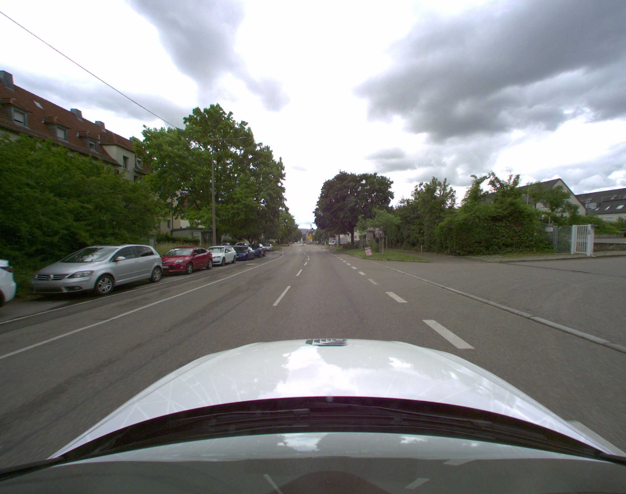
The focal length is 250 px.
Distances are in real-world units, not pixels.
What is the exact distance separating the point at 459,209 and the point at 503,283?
13.7m

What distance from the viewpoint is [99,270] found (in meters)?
8.09

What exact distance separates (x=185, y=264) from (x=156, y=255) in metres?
2.28

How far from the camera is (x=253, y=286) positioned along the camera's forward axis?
376 inches

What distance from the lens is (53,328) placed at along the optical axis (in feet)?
16.7

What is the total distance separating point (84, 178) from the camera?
12250 mm

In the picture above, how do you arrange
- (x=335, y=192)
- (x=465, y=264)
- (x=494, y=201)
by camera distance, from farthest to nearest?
(x=335, y=192) → (x=494, y=201) → (x=465, y=264)

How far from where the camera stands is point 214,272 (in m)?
14.2

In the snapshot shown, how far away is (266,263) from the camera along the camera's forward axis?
2064 centimetres

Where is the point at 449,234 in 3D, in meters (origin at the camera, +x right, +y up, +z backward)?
(11.30, 1.04, -20.33)

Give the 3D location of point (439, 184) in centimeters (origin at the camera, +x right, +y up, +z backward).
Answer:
(1152, 564, -2235)

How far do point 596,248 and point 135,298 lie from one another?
2585cm

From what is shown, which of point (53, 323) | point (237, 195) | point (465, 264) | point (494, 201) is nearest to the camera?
point (53, 323)

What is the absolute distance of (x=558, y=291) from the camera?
6.90 meters

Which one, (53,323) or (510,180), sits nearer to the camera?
(53,323)

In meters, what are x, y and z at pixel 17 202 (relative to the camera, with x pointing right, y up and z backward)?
(-9.57, 1.44, -8.60)

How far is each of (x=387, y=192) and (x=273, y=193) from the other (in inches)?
815

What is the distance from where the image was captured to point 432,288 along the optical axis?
834 cm

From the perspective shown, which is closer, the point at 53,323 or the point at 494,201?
the point at 53,323

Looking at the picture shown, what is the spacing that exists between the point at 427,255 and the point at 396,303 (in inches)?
698

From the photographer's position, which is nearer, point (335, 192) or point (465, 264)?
point (465, 264)

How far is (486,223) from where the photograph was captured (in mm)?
18775

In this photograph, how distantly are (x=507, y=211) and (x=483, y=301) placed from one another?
1623 centimetres
